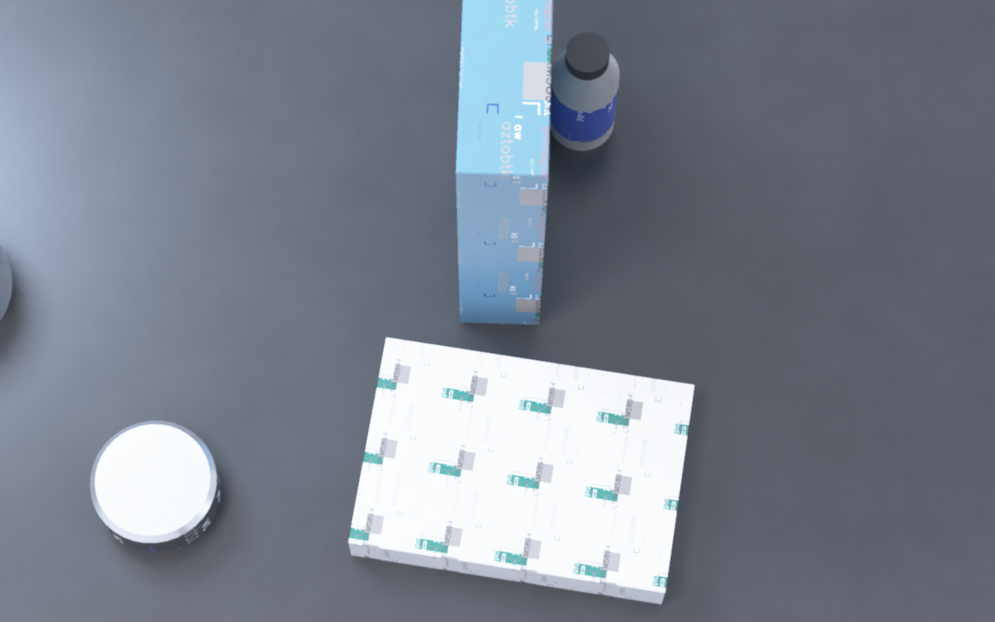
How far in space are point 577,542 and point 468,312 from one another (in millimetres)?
182

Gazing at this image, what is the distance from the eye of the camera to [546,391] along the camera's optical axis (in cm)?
169.9

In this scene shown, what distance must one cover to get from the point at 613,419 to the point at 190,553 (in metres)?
0.300

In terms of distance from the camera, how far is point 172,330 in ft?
5.742

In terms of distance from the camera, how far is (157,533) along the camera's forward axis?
1.666 m

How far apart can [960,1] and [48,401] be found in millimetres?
718

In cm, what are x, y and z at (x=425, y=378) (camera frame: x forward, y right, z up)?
(170.2, -4.9, -4.6)

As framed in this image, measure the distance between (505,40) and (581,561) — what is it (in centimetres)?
36.1

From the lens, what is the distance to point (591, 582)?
1.662 meters

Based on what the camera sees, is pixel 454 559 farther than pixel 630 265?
No

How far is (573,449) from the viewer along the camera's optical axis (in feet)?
5.532

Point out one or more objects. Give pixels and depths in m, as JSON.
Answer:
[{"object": "can", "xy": [155, 486], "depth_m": 1.677}, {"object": "bottle", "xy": [584, 92], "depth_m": 1.713}]

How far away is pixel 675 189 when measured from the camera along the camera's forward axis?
70.37 inches

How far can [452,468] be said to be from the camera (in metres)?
1.681

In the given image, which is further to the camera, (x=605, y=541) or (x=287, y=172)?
(x=287, y=172)

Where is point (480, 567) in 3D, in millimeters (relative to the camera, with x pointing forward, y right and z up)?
(1673, -11, -171)

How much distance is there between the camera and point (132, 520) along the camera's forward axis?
1.669 meters
